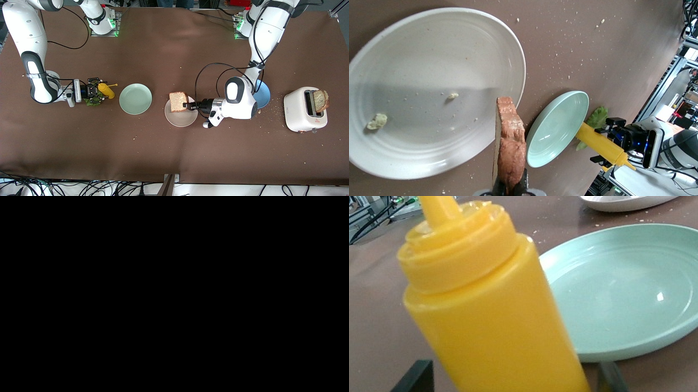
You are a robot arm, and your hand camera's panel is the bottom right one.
Figure out the distance from the fingertips to the yellow squeeze bottle seen at (494, 328). Tell me briefly.
Answer: Roughly 3.1 inches.
